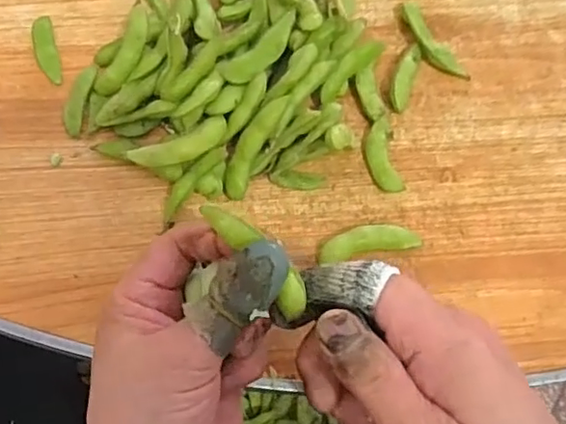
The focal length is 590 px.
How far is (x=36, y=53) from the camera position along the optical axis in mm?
334

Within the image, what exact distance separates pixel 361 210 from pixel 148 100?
0.425 ft

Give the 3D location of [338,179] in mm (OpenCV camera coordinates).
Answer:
(28, -16, 340)

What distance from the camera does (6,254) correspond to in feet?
0.936

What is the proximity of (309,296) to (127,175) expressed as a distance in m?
0.132

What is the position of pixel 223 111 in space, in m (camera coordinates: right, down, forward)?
(-0.034, -0.053, 0.319)

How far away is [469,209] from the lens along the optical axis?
1.143 feet

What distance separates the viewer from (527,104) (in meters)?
0.379

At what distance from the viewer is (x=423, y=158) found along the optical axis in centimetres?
35.5

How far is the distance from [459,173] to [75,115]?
21.5 cm

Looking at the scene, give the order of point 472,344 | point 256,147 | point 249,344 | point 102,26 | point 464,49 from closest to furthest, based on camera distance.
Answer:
point 472,344 → point 249,344 → point 256,147 → point 102,26 → point 464,49

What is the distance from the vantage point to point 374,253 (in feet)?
1.084

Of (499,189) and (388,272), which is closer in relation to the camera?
(388,272)

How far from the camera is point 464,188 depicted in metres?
0.353

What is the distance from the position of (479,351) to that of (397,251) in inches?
4.41

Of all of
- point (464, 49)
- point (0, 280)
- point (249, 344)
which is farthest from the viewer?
point (464, 49)

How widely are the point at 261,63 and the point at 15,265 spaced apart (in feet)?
0.550

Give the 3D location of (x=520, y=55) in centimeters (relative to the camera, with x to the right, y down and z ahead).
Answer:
(13.1, -8.8, 39.1)

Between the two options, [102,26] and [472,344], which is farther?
[102,26]

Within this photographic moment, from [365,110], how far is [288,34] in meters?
0.060

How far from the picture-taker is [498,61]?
0.387 meters

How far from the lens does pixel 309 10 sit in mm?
344

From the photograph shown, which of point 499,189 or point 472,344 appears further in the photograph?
point 499,189
